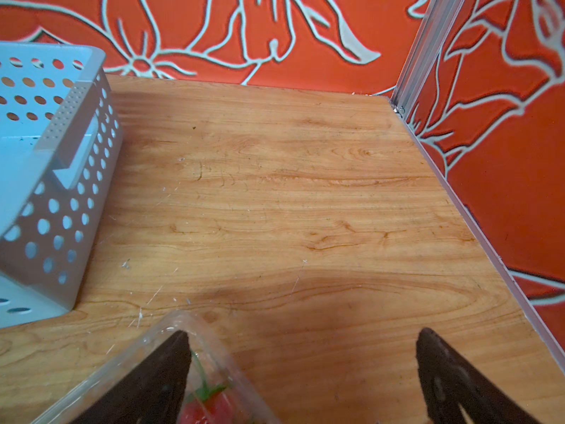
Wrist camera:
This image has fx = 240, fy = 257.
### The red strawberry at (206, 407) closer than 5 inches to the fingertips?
Yes

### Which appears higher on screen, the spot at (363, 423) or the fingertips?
The fingertips

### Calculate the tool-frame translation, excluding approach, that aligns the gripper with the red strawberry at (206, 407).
Left by 58 millimeters, down by 72 millimeters

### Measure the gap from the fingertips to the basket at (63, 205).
~179 millimeters

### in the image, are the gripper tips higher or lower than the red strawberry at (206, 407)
Higher

